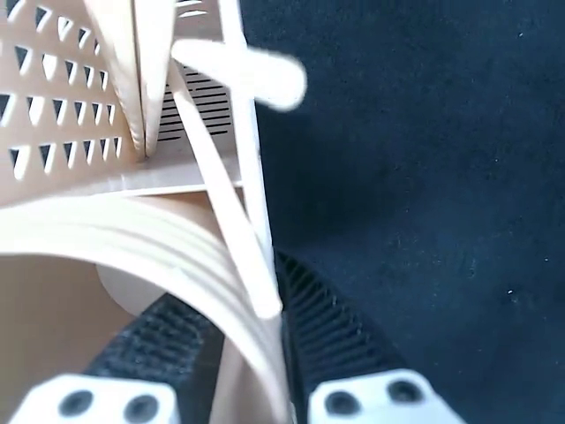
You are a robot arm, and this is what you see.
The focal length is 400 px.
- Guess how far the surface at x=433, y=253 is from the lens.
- 24.1 centimetres
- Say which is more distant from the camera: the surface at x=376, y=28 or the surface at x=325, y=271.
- the surface at x=325, y=271
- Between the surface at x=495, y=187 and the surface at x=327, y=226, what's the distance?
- 9.8 centimetres
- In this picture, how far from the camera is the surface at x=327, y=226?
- 24.0 centimetres
